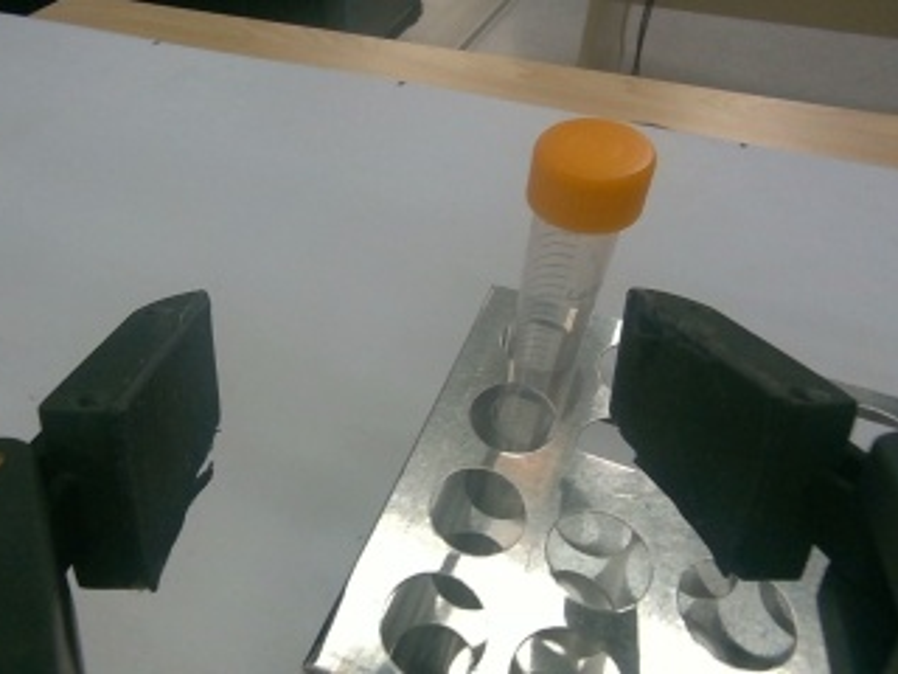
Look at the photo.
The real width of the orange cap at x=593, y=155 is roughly 2.0 cm.
